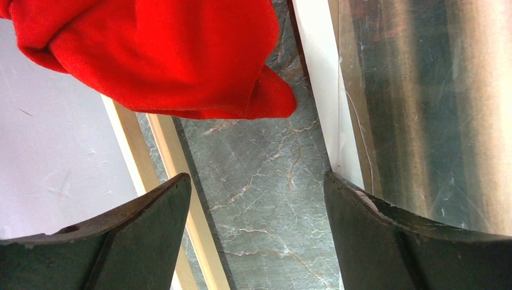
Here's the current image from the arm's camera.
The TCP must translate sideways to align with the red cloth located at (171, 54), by 0.04 m left.
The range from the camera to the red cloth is 0.12 m.
